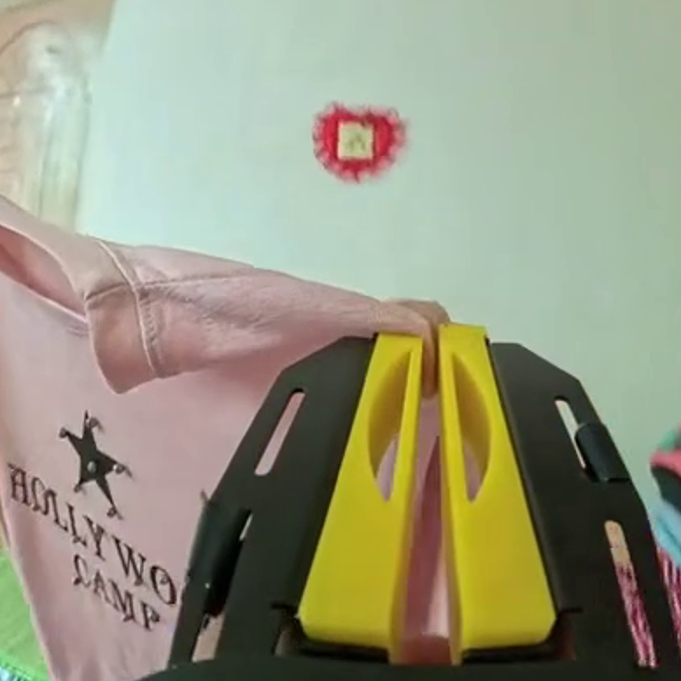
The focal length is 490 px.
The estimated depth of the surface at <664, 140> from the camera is 1.71 meters.
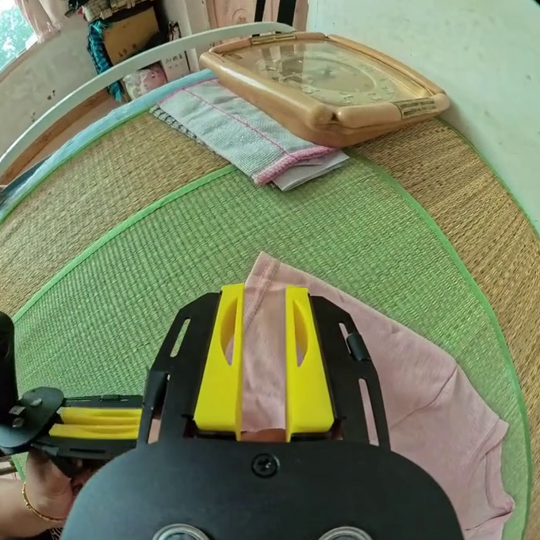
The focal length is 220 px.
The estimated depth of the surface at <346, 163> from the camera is 0.30 meters.
